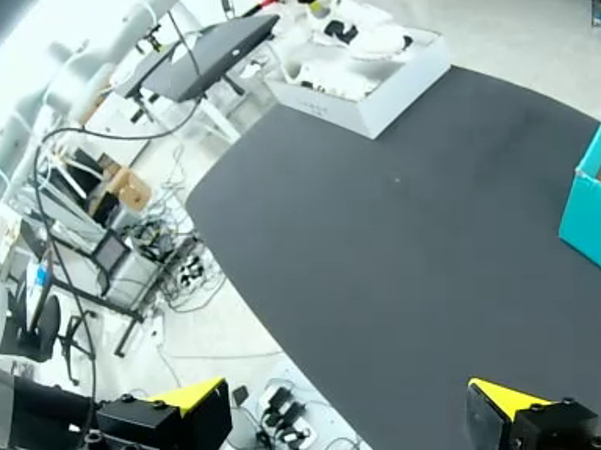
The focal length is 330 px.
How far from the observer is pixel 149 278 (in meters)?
1.961

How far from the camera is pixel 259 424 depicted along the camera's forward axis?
1.118 meters

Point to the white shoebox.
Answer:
(365,64)

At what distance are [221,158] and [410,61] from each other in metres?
0.564

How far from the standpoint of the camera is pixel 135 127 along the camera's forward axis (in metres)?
3.392

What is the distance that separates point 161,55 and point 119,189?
127.7 centimetres

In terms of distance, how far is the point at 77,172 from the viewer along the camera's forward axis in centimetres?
370.5

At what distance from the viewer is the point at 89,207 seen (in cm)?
372.6

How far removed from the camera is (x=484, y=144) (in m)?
0.524

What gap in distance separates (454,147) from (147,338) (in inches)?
80.89

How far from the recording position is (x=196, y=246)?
205.4cm

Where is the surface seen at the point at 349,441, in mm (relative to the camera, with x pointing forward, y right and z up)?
(949, 148, -738)

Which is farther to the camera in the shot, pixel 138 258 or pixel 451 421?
pixel 138 258

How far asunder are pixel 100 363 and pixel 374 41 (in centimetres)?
270.5

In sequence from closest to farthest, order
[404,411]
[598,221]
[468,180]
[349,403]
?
[598,221], [404,411], [349,403], [468,180]

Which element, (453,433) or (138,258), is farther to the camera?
(138,258)

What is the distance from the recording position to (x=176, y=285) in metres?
1.979

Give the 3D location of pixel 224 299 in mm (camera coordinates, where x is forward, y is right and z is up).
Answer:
(1712, -413, -385)
